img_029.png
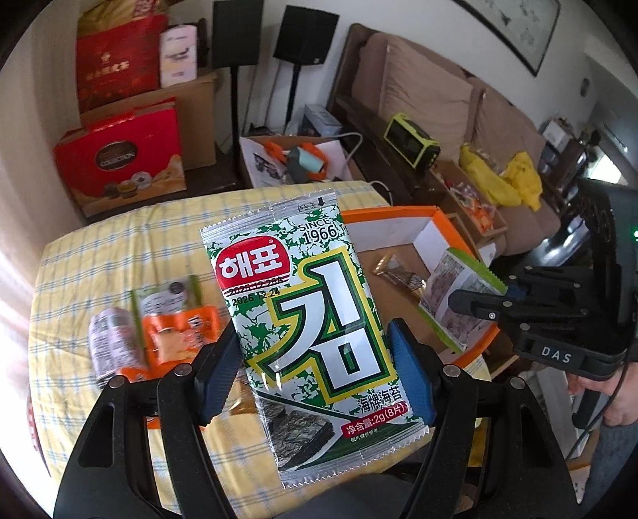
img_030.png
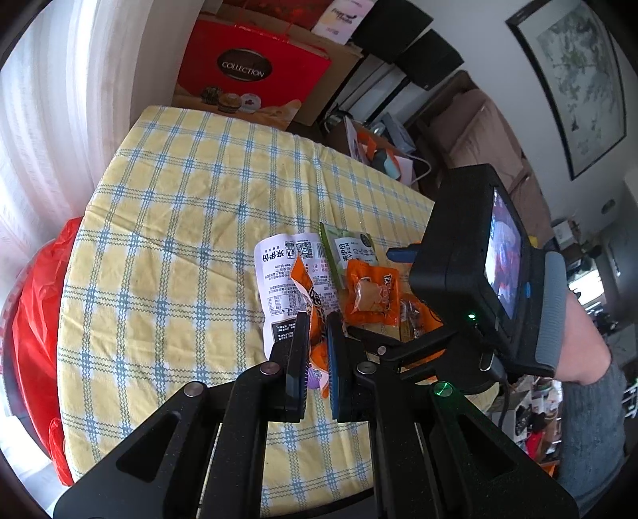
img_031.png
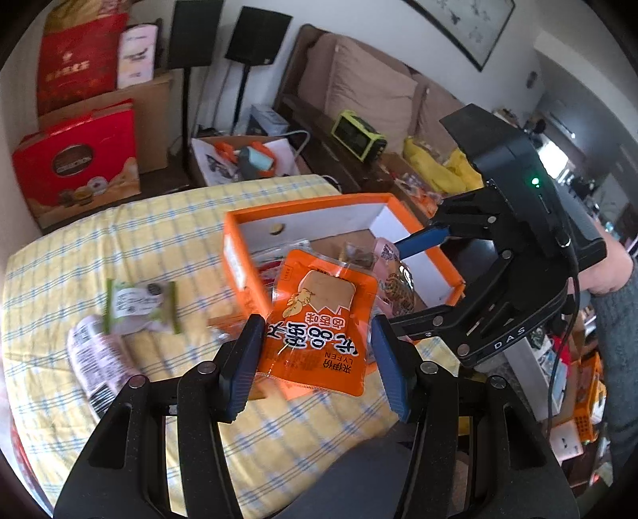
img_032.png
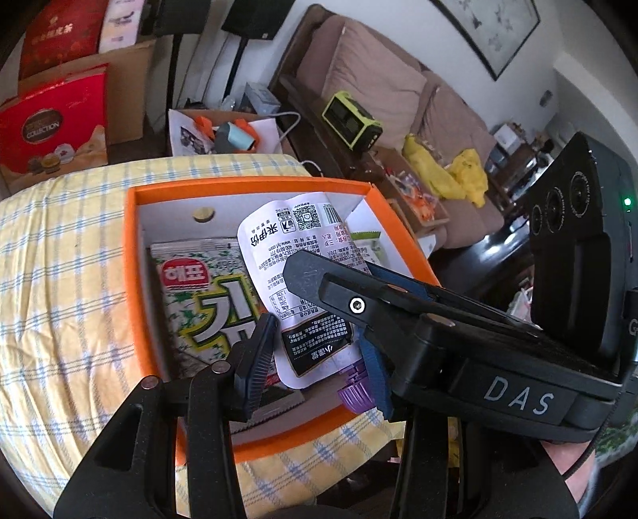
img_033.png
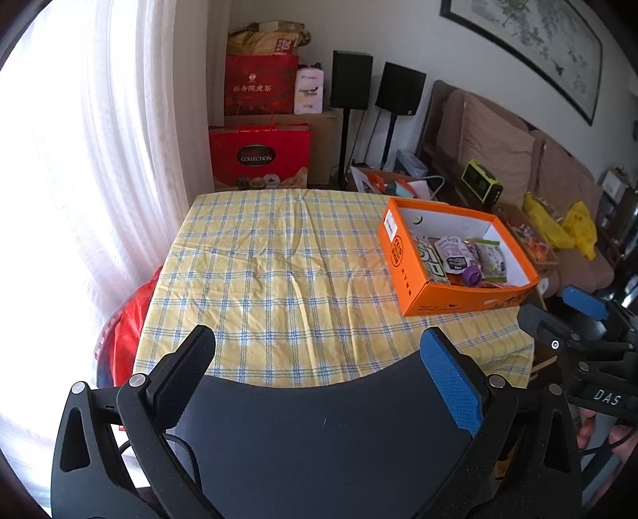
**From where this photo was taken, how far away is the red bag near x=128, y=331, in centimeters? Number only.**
35.7

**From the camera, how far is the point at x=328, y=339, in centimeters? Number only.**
27.4

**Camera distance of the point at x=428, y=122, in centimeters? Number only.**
101.1

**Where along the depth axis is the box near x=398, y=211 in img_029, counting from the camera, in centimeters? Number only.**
28.1

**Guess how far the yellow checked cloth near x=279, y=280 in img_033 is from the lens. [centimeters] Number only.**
33.3

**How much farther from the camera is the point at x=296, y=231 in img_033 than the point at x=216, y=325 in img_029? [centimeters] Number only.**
19.1

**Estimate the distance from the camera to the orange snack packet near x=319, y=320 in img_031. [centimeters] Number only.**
12.0

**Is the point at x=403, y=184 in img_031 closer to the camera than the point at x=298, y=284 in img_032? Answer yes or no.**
no

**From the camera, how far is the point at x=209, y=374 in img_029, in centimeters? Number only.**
7.2

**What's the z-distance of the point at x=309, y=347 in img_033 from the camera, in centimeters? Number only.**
26.6

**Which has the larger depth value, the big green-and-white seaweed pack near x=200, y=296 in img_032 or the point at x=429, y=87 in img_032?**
point at x=429, y=87 in img_032

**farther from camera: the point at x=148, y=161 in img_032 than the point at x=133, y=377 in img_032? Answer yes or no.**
yes

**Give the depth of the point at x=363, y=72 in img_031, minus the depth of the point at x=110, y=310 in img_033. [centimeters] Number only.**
37.3

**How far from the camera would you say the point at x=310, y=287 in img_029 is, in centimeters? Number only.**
11.3

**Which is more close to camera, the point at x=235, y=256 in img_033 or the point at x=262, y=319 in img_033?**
point at x=262, y=319 in img_033

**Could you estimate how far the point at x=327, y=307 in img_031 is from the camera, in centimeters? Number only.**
12.6

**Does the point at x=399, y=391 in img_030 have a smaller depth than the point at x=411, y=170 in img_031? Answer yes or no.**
yes

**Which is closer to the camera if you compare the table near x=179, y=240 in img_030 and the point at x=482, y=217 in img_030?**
point at x=482, y=217 in img_030

